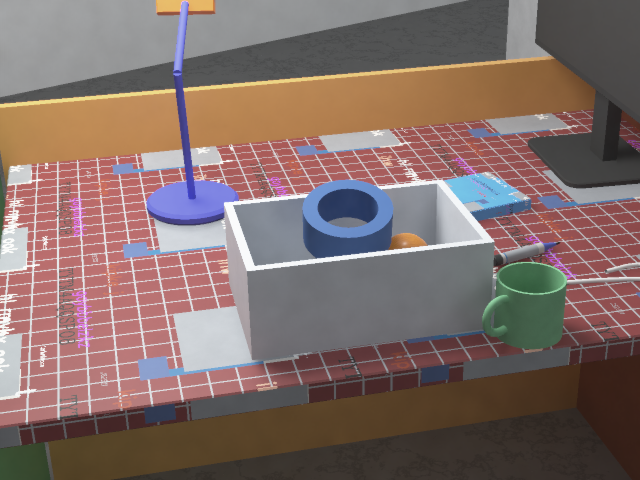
Given the marker located at (x=522, y=253) and the mug located at (x=527, y=310), return the one closer to the camera. The mug is closer to the camera.
What depth would a depth sensor at the camera report for point (x=468, y=293) (m)? The camera is 1.29 m from point (x=468, y=293).
how far away is point (x=122, y=215) from the camera in this shot
Answer in m. Looks like 1.65 m.
Depth estimate for point (x=120, y=157), please. Answer in m. Depth: 1.87 m.
